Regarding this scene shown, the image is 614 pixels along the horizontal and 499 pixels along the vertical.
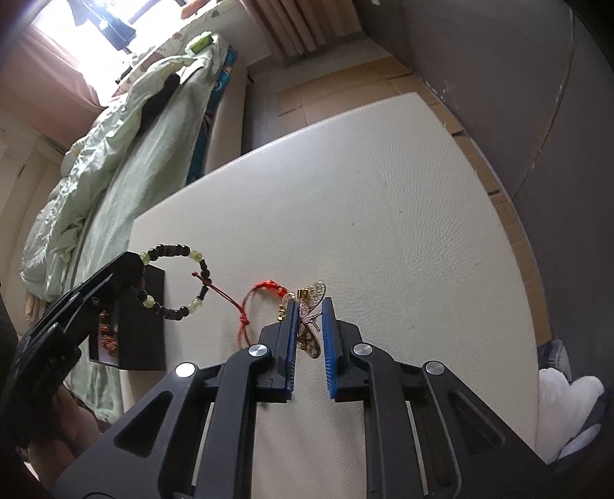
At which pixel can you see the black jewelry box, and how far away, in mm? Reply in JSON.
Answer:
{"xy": [141, 329], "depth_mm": 182}

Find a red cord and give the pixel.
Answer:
[250,307]

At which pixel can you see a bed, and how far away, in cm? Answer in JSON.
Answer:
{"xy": [127, 153], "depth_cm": 50.5}

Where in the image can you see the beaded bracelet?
[177, 276]

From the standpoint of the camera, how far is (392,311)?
0.449 feet

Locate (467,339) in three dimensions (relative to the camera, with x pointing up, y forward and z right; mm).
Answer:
(-56, 109, 96)

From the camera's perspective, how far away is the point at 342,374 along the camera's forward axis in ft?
0.229

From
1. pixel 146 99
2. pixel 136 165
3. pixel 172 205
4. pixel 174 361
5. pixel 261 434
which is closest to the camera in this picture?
pixel 261 434

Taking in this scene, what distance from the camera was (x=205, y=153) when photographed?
61.1 centimetres

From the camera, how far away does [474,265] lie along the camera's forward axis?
4.81 inches

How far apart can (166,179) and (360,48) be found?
1369mm

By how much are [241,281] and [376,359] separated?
0.470 feet

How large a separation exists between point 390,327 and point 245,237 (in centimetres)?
14.1

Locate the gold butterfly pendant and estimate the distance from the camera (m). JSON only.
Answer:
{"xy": [312, 318], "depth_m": 0.121}

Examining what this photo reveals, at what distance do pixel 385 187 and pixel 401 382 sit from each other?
14.2cm

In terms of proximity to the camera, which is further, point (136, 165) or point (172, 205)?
point (136, 165)

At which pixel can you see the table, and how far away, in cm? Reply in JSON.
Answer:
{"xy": [383, 230], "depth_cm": 15.8}

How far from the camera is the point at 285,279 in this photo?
0.176 m

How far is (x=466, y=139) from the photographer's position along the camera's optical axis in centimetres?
60.4

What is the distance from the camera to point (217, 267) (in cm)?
20.7

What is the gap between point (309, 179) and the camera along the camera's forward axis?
200 mm

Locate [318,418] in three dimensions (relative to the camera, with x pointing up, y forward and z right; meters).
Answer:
(-0.116, 0.127, 0.007)

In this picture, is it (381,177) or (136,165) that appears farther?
(136,165)
